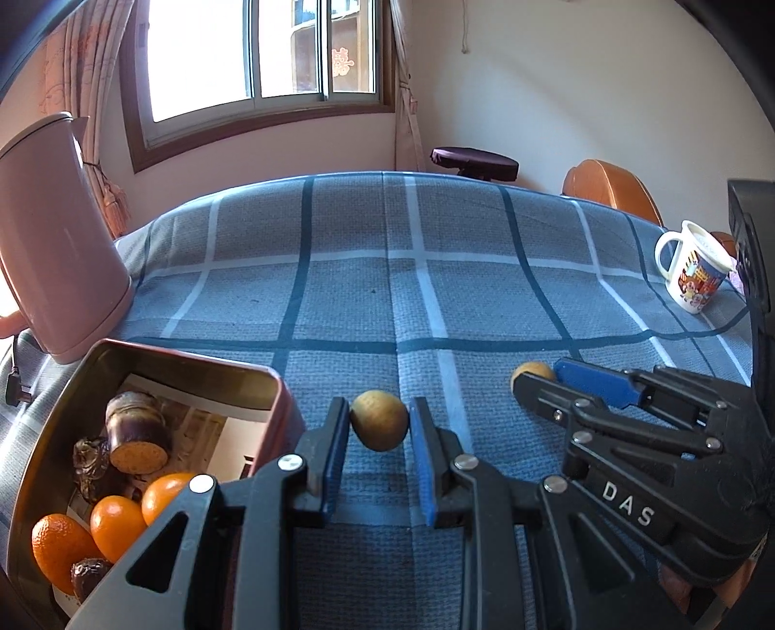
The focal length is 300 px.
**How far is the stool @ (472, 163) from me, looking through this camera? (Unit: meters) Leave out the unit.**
1.581

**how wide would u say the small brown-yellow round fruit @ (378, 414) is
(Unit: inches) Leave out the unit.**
0.9

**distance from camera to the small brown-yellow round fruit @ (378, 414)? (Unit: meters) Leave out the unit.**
0.114

